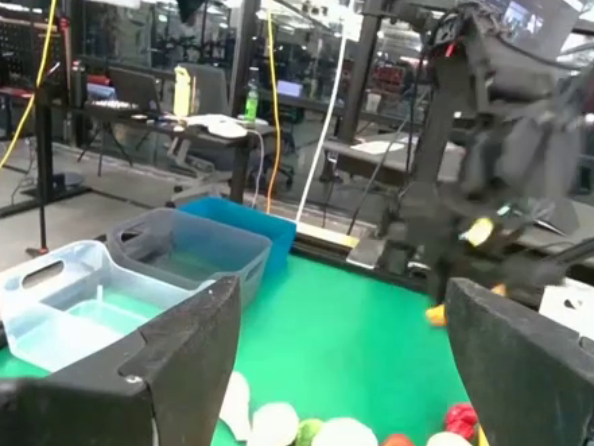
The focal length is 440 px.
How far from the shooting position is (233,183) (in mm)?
2507

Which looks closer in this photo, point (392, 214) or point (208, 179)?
point (392, 214)

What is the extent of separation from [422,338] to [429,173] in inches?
9.85

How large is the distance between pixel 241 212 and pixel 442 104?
1.219ft

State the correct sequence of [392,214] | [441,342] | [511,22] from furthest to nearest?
[511,22]
[392,214]
[441,342]

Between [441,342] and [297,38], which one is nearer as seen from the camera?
[441,342]

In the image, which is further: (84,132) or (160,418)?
(84,132)

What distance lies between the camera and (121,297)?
22.19 inches

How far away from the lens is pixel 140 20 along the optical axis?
3.44m

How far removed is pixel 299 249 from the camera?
80.9cm

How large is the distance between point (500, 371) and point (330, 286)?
63.5 centimetres

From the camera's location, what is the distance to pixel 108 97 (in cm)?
243.9

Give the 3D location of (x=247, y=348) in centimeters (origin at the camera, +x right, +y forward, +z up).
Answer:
(-6.0, 52.7, -15.2)

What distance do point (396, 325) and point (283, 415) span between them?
291 mm

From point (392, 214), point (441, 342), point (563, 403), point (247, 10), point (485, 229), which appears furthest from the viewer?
point (247, 10)

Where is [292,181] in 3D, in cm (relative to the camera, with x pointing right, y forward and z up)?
(-3.4, 366.8, 34.8)

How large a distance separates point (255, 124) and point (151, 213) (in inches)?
77.90

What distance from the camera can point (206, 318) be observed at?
84 millimetres

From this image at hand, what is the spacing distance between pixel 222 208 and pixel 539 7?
942 millimetres

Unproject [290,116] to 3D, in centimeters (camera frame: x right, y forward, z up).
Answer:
(-5.5, 352.2, 85.4)

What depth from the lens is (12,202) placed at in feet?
9.45

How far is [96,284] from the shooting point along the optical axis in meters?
0.56

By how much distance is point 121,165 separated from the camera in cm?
392.9
